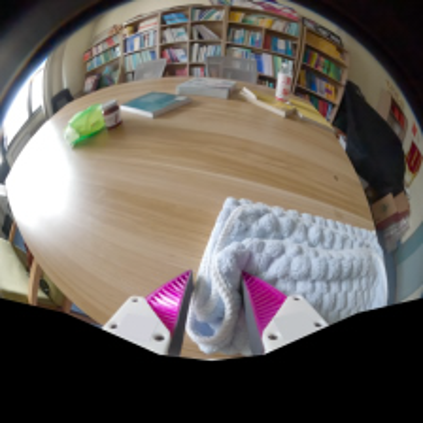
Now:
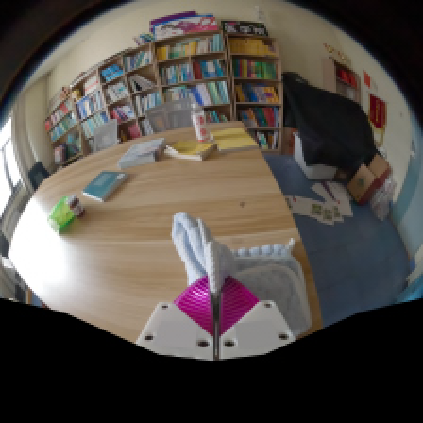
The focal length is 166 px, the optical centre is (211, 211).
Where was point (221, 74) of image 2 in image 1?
[290, 54]
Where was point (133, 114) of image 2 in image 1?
[185, 58]
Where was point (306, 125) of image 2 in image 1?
[356, 134]
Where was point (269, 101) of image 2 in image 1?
[326, 96]
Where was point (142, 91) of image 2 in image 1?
[203, 41]
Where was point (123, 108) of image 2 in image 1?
[176, 51]
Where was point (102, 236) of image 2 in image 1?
[149, 155]
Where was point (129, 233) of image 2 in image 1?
[198, 159]
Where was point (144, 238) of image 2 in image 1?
[226, 173]
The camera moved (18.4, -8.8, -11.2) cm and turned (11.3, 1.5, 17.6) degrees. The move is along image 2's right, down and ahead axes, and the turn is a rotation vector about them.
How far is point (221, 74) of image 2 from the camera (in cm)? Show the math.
Match in image 1: (290, 54)
Lens distortion: too large to triangulate
Estimated depth ≈ 139.4 cm
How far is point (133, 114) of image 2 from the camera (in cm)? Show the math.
Match in image 1: (185, 58)
Lens distortion: too large to triangulate
Estimated depth ≈ 166.4 cm
